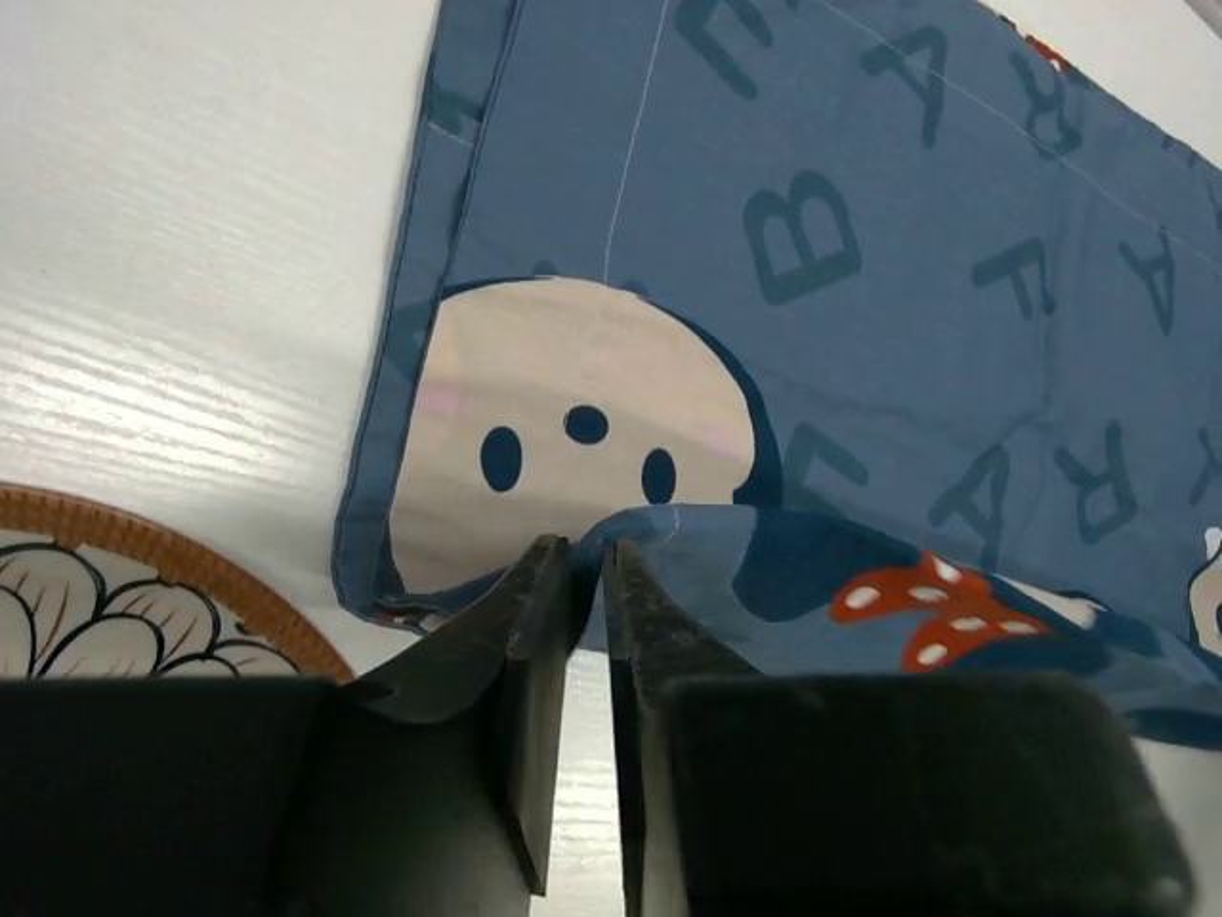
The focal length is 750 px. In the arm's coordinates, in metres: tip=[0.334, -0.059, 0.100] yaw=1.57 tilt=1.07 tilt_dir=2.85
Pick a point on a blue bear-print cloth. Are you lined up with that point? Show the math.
Blue bear-print cloth: pixel (944, 258)
Going straight down, the gripper lands at: (462, 552)
Offset right in the picture ≈ 0.217 m
Offset up in the picture ≈ 0.130 m
Picture right, in the arm's axes = (cos(yaw), sin(yaw)) = (cos(1.57), sin(1.57)) = (0.001, 1.000)
Picture up, in the arm's axes = (-sin(yaw), cos(yaw)) = (-1.000, 0.001)
Move = offset right · picture right + offset up · picture up = 0.217 · (0.001, 1.000) + 0.130 · (-1.000, 0.001) = (-0.130, 0.217) m
Goal = tip + move = (0.334, -0.059) + (-0.130, 0.217) = (0.204, 0.158) m
Length of the move = √((-0.130)² + 0.217²) = 0.253 m
Lined up (within 0.02 m)? 0.253 ≥ 0.02, so no
